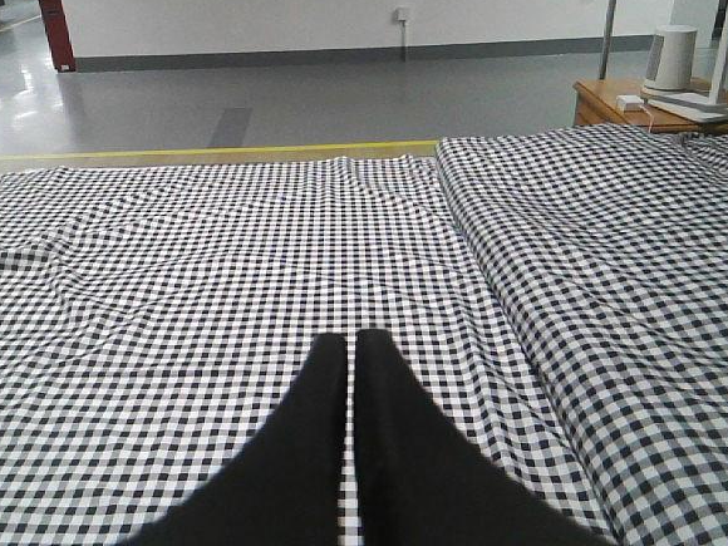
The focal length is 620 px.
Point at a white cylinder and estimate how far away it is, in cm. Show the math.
Pixel: (670, 53)
Edge pixels: (666, 90), (674, 25)
Apparent span = √((674 − 666)² + (90 − 25)²) = 65 px
Real span ≈ 18.3 cm
Depth = focal length × real span / apparent span = 620 × 18.3 / 65 = 174.6 cm
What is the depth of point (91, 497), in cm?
63.9
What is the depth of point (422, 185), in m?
1.326
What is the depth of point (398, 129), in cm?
326.9
